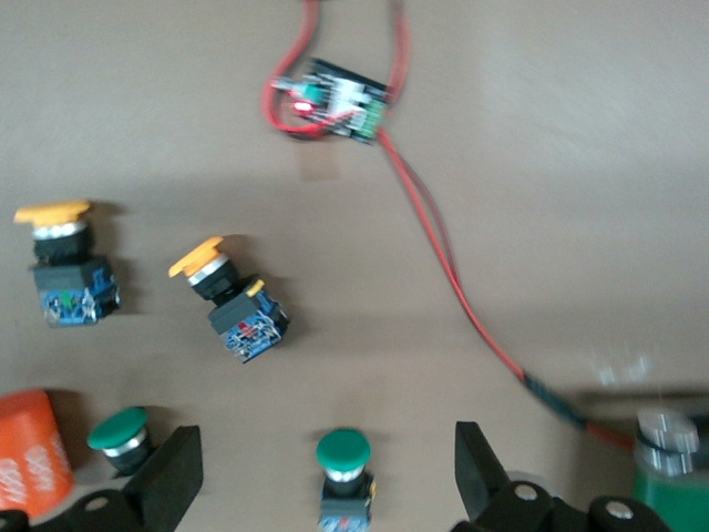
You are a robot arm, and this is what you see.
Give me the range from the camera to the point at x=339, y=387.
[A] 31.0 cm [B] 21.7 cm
[A] 31.0 cm
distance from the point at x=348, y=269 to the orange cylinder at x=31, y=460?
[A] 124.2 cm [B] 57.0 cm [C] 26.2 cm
[C] 26.2 cm
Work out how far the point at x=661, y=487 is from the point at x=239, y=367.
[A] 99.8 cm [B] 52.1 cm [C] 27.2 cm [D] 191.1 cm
[C] 27.2 cm
